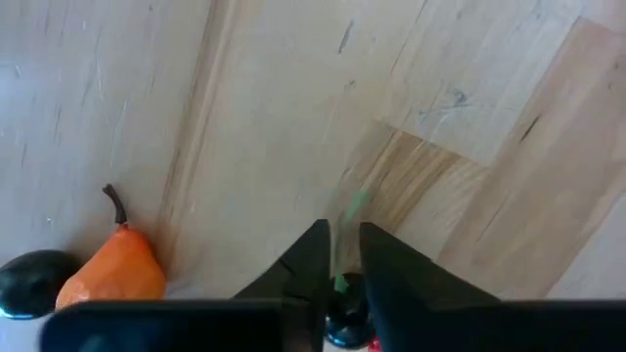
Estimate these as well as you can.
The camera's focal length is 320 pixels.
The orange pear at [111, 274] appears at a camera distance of 10.4 centimeters.
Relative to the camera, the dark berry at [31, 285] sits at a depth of 11.1 centimeters.
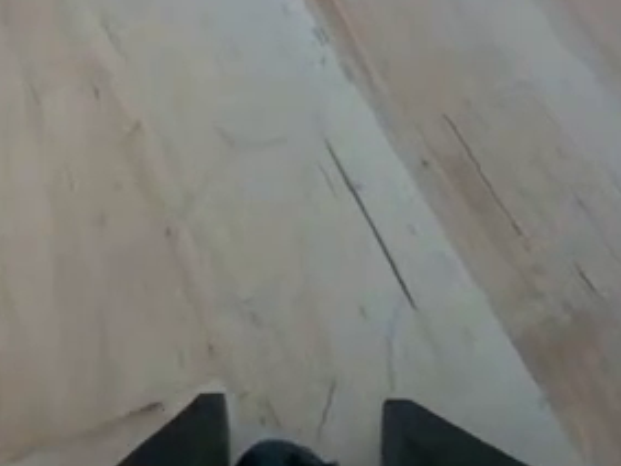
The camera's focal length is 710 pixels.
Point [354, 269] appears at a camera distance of 12.2 centimeters.
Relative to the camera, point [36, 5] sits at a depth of 14.2 centimeters.
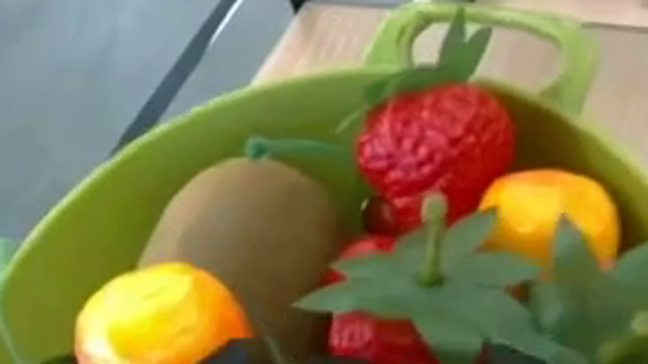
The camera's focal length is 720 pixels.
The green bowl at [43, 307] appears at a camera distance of 16.2 centimeters.
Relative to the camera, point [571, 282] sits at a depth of 11.2 centimeters.
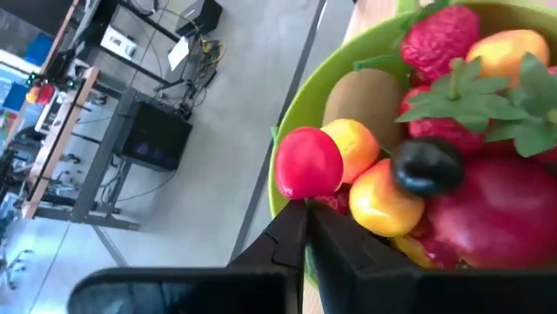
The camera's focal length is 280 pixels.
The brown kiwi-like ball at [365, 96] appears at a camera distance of 15.0 centimeters.
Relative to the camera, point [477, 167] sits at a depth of 9.9 centimeters.
